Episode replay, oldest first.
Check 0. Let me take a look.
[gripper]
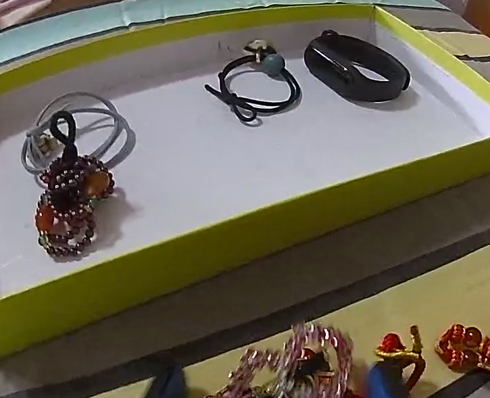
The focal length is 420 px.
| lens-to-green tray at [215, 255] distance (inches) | 5.4 |
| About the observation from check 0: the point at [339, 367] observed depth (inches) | 4.7 |
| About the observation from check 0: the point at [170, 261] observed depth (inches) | 5.1 |
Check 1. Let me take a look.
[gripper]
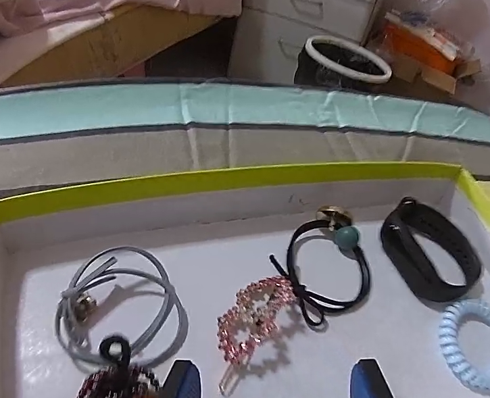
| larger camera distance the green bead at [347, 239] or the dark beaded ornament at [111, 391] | green bead |
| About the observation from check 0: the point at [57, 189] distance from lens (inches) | 6.0 |
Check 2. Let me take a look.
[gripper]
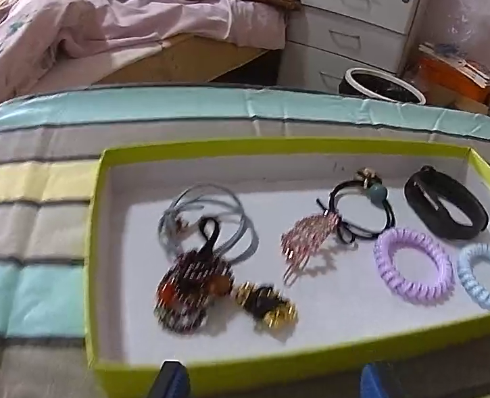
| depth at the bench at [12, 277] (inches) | 7.7 |
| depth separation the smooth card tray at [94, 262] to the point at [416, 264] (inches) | 2.0 |
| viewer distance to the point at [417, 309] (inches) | 8.2 |
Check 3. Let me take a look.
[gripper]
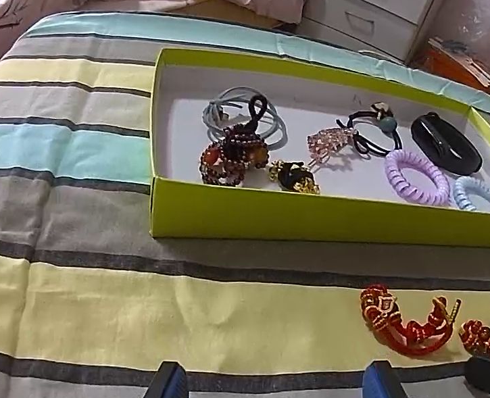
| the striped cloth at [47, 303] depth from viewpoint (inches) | 5.9 |
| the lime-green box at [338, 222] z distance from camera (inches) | 7.9 |
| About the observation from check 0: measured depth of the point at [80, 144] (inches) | 7.7 |
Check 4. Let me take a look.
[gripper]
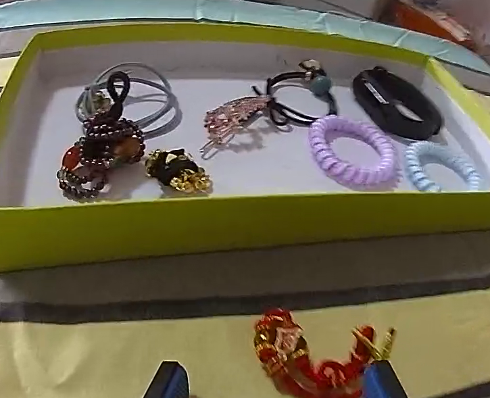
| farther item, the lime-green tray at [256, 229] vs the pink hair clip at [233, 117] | pink hair clip |
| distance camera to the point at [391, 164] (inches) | 8.3 |
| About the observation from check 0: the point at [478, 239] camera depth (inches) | 6.7 |
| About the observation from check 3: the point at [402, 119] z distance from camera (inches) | 13.3 |
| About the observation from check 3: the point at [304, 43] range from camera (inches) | 16.4 |
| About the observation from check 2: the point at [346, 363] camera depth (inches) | 6.6 |
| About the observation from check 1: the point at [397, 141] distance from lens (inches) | 12.3 |
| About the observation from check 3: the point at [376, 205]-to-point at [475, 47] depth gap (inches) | 47.5 |
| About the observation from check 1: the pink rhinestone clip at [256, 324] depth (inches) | 6.9 |
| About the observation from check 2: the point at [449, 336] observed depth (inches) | 6.9 |
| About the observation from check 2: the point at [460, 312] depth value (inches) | 8.2 |
